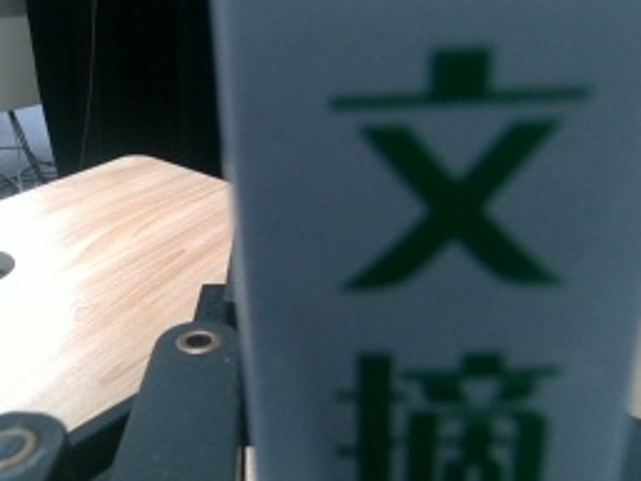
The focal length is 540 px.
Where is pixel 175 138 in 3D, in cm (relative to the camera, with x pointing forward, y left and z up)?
(166.6, 45.8, 32.2)

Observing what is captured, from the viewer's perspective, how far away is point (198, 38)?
147.7 cm

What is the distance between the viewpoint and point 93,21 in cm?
127.2

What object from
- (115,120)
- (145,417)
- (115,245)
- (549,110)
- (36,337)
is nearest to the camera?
(549,110)

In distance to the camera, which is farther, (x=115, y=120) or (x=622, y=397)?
(x=115, y=120)

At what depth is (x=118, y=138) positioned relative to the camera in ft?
4.846

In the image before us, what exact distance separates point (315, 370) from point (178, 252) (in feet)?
1.281

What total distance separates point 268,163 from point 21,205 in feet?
1.611

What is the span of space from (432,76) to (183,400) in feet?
0.172

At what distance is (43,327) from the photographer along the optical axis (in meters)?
0.325

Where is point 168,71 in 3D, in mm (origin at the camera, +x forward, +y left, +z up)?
(1535, 446, 495)

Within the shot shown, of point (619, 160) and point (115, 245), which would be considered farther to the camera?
point (115, 245)

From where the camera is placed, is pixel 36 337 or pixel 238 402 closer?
pixel 238 402

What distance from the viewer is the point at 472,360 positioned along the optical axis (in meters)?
0.048

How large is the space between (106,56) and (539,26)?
1.495 meters

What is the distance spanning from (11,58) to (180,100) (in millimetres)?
490

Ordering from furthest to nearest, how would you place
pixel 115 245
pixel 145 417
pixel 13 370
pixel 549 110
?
pixel 115 245 → pixel 13 370 → pixel 145 417 → pixel 549 110

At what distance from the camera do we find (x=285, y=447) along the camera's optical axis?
53mm

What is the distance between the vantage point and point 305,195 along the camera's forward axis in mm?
44

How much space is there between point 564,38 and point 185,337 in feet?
0.218

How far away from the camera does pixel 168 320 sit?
0.349 meters

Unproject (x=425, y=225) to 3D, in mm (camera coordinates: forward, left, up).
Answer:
(44, -8, 1)

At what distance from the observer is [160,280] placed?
386 millimetres
